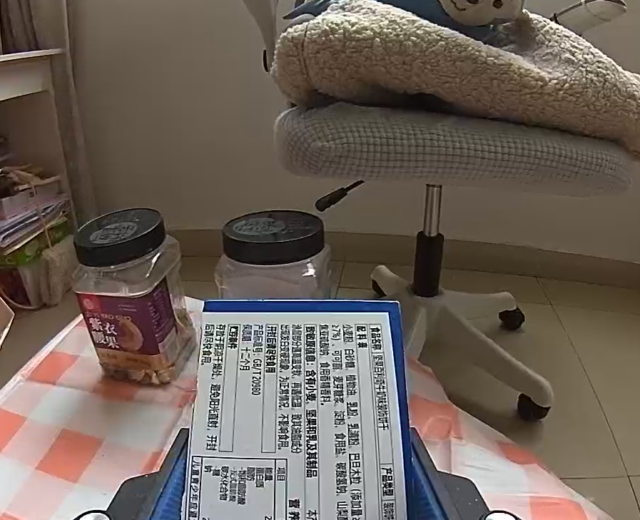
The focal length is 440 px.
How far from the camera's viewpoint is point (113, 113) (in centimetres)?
119.6

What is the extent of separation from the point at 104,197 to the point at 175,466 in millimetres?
1420

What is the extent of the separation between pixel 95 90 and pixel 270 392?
1380 mm

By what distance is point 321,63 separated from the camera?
1.448 ft

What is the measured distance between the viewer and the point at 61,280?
44.72 inches

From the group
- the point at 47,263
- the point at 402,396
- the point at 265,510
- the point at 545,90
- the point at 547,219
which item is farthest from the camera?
the point at 547,219

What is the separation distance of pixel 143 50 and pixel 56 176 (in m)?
0.461

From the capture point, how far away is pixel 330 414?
10.4 centimetres

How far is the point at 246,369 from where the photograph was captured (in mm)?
111

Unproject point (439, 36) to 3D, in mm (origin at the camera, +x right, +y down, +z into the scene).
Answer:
(128, -247, 423)

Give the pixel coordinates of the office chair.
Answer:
(444, 150)

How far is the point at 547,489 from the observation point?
0.299m

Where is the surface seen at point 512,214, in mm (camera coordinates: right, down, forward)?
(555, -147, 1190)

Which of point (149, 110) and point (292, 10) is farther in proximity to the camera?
point (149, 110)

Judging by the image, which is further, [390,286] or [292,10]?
[390,286]

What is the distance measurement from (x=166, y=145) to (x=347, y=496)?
129.4cm

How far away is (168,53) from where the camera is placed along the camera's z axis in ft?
3.660

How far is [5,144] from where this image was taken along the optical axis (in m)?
1.154
